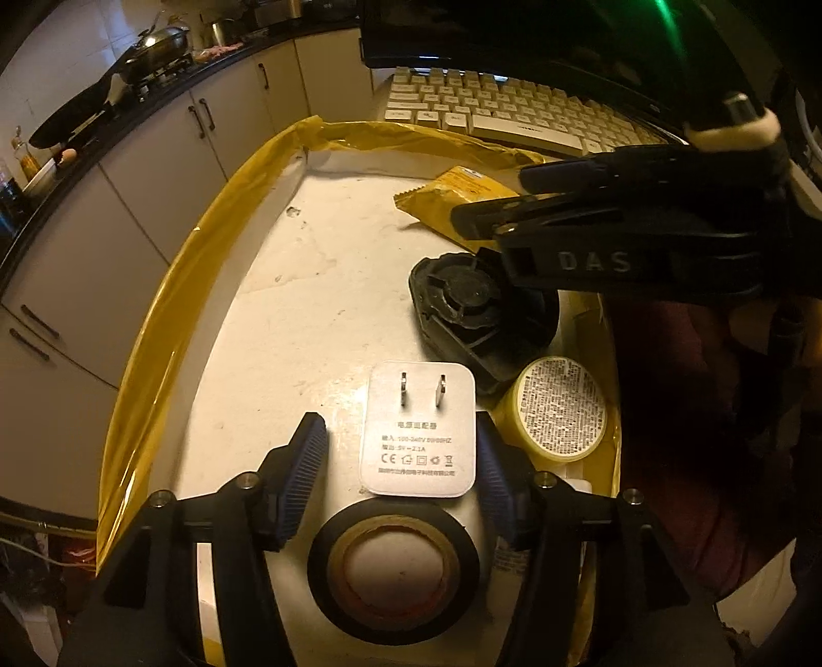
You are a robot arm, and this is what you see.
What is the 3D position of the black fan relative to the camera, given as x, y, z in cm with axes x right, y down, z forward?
(3.3, -1.0, 12.5)
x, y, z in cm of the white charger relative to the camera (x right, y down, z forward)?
(0.7, 3.1, 10.4)
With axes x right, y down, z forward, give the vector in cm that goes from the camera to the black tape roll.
(-0.1, 8.8, 10.0)
